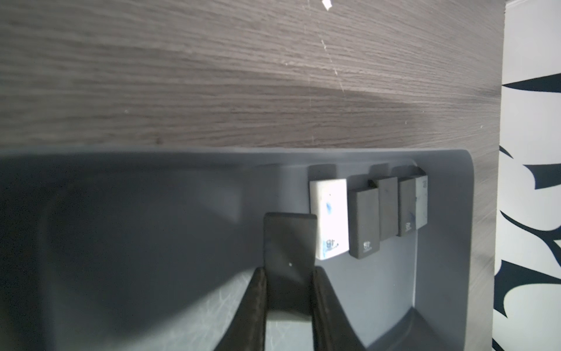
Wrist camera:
[request] i need the depth for the black eraser at (x=288, y=243)
[reply] 84 millimetres
[request] Figure out whether point (x=348, y=185) or the white eraser at (x=329, y=218) is nearer the camera.
[reply] the white eraser at (x=329, y=218)
[request] camera-to-point (x=401, y=127) minus camera-to-point (x=296, y=22)?
[reply] 65 millimetres
[request] Can you tell how far point (x=53, y=243) is from the camera?
[reply] 68 millimetres
[request] Depth reading at point (x=210, y=320)?
[reply] 97 millimetres
[request] Range to point (x=343, y=159)?
[reply] 130 millimetres
[request] what is distance of point (x=306, y=163) to the camera
[reply] 118 millimetres
